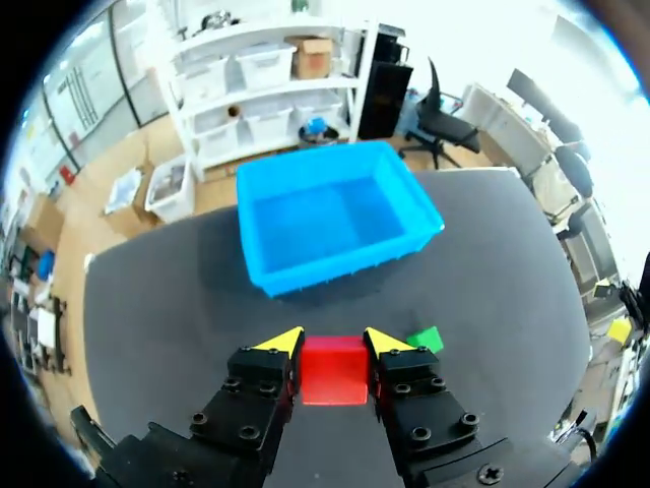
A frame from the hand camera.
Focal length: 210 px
The depth of pixel <235, 125> is 100.7 cm.
The red cube at <334, 371> and pixel <395, 144> are 182.8 cm apart.
A straight line from pixel <203, 196> to pixel <239, 199> would be 127.1 cm long.
Between pixel <203, 196> and the red cube at <334, 371>, the one closer to the camera is the red cube at <334, 371>.
The image puts pixel <395, 144> at a depth of 158.4 cm.
The image puts pixel <205, 182> at a depth of 126.0 cm.
The camera sees pixel <239, 199> at a depth of 22.9 cm.
For pixel <261, 191> versus pixel <495, 145>, closer to the camera is pixel <261, 191>.
